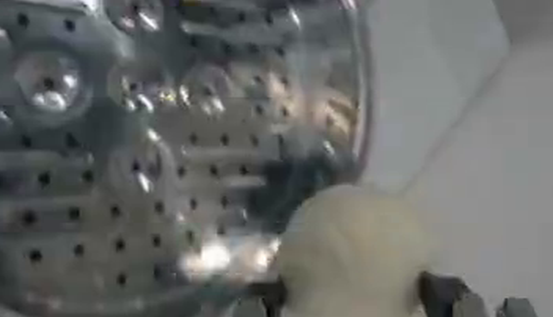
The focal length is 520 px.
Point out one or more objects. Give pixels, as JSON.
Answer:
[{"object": "baozi", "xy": [351, 248]}]

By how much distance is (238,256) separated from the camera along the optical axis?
38.9 centimetres

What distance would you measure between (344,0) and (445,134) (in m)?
0.43

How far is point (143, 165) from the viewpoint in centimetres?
35.5

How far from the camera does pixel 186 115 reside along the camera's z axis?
0.37 m

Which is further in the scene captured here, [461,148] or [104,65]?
[461,148]

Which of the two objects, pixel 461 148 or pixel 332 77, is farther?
pixel 461 148

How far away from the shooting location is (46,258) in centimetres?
32.3

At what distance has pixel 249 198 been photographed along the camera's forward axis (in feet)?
1.30

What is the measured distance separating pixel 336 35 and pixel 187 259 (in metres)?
0.19

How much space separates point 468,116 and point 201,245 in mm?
537

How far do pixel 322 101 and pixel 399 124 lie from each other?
0.31 m

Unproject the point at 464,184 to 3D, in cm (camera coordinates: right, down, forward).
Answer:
(25.0, 3.4, 66.9)

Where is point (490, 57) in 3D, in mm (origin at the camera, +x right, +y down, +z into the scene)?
(339, -160, 793)

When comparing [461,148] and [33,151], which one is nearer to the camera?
[33,151]

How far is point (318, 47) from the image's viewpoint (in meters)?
0.40

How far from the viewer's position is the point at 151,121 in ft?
1.17

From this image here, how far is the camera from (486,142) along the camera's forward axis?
711 mm
